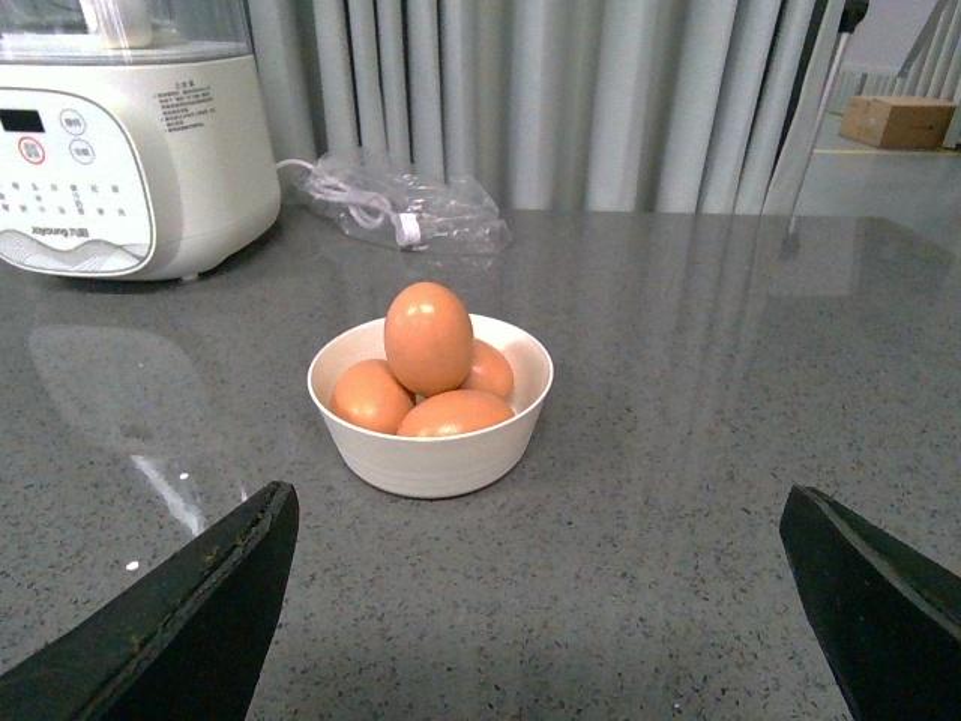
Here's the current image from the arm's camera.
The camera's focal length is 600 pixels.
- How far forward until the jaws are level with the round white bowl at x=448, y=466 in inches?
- 5.0 inches more.
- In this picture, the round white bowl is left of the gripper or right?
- Left!
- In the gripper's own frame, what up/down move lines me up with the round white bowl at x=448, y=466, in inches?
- Move 3.8 inches down.
